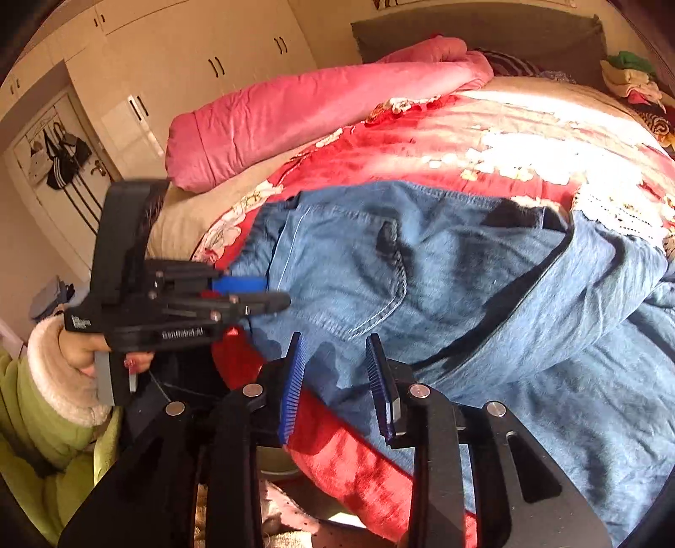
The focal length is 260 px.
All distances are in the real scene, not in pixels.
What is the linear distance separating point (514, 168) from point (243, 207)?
411mm

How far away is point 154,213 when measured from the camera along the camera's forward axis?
15.2cm

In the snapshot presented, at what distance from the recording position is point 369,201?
21.2 cm

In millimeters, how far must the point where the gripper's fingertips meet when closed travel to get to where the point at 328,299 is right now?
66

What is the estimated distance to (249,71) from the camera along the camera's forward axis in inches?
70.23

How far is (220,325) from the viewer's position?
0.489 ft

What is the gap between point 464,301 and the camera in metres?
0.143

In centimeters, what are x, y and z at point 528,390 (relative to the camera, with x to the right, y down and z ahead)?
(10.7, 6.3, 10.4)

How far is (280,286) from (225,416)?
0.503 feet

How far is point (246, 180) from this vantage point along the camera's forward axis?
552 mm

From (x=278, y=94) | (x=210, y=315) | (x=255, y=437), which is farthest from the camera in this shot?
(x=278, y=94)

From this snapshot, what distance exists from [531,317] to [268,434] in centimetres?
13.8

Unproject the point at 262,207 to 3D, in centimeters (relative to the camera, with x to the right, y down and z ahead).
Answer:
(-7.7, -7.3, 25.8)

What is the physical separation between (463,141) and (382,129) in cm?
19.9

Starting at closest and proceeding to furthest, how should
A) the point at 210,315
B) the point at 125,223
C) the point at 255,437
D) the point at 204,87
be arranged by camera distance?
the point at 255,437, the point at 125,223, the point at 210,315, the point at 204,87

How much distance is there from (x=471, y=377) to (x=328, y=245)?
0.144 meters

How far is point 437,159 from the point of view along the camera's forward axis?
30.8 cm

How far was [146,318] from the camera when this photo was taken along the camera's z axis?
12.3 cm

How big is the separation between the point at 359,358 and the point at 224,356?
0.159 m

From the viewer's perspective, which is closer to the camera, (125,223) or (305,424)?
(125,223)

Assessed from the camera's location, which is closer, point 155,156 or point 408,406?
point 408,406

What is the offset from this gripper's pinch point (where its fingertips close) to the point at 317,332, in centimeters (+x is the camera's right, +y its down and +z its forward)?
(-1.4, 0.2, 5.0)

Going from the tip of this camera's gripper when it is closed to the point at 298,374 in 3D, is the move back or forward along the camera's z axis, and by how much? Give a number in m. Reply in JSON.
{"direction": "back", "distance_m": 0.027}

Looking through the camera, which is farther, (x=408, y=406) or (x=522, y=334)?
(x=522, y=334)

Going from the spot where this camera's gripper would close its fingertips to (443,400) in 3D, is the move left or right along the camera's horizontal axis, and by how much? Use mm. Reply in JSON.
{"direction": "right", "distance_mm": 34}

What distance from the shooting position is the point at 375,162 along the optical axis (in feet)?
1.182

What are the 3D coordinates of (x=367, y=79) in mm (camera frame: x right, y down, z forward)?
(91, -561, 573)
